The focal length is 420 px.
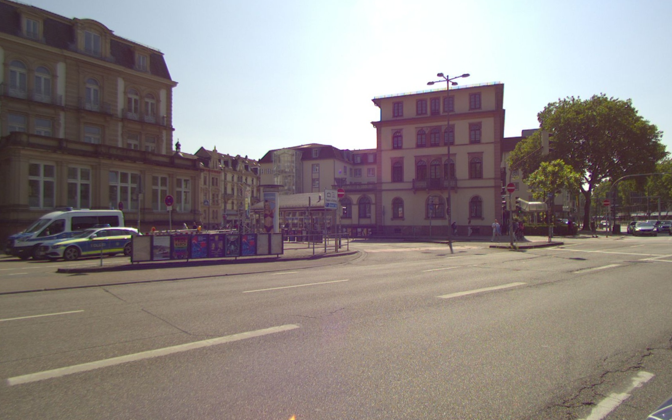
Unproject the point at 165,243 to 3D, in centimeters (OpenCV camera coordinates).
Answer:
(-624, 119, 1512)

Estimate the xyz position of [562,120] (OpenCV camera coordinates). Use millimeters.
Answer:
(32626, -12316, 60766)

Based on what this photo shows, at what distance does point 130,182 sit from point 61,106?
26.5 ft

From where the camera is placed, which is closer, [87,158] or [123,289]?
[123,289]

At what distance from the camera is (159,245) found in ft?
49.2

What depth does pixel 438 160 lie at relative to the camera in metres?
47.9

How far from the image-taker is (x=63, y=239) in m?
19.3

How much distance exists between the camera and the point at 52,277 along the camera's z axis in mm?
11715

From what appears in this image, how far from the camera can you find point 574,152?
189ft

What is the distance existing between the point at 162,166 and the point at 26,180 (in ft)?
32.9

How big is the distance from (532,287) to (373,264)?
7166 mm

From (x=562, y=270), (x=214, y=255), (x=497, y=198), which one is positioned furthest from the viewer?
(x=497, y=198)

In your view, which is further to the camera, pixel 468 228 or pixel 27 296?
pixel 468 228

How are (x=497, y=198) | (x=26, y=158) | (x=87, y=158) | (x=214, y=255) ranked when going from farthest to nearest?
(x=497, y=198), (x=87, y=158), (x=26, y=158), (x=214, y=255)

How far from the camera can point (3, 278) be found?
11.6m

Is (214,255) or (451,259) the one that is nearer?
(214,255)

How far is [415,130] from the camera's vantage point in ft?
159

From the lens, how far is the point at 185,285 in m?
10.0

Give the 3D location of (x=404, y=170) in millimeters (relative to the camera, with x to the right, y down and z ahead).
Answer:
(7940, -4465, 48655)

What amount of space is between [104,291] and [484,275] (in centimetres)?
914

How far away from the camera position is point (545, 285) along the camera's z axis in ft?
30.2

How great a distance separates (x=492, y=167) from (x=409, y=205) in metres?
9.84

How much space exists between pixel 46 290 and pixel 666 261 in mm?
18345
